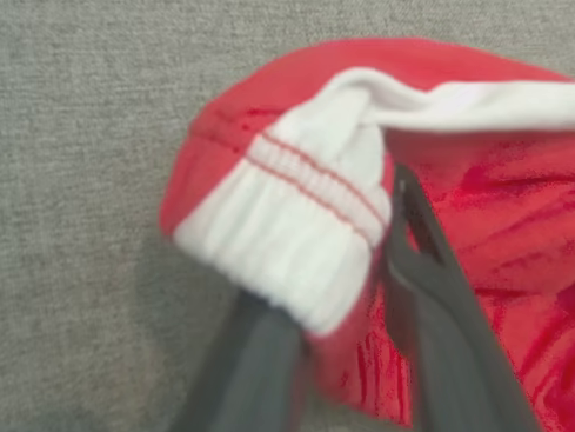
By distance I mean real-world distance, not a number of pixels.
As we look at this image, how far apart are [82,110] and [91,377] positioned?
0.053 metres

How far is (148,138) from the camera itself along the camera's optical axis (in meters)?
0.124

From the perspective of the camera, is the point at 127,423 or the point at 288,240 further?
the point at 127,423

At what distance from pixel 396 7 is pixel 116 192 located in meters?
0.090

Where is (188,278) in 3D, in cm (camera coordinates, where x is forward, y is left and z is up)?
(12.0, 1.9, -1.2)

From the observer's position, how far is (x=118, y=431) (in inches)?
4.40

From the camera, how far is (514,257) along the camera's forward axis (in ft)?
0.385

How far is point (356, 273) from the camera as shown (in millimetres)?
77

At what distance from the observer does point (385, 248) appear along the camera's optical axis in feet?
0.262

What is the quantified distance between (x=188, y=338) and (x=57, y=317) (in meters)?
0.025

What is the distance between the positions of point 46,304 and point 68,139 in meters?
0.033

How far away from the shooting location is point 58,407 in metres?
0.109

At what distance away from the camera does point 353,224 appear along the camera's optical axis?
7.8cm

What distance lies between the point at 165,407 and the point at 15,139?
6.0 centimetres

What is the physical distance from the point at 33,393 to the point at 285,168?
0.215 ft

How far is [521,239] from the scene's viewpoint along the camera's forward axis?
116 millimetres

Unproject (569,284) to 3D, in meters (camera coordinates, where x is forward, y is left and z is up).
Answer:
(0.121, -0.061, -0.015)

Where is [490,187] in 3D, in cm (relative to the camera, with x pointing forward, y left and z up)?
(11.9, -4.4, 0.6)

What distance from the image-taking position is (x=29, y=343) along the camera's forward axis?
110mm
